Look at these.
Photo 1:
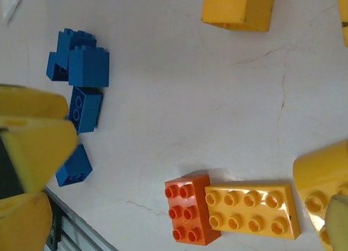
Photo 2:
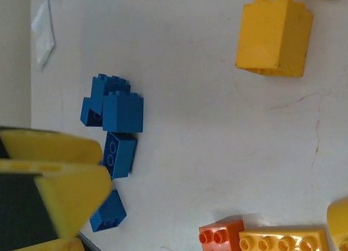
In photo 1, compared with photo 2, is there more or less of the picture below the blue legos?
More
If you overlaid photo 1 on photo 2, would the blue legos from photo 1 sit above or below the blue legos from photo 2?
Above
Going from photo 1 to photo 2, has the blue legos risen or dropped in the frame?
Dropped
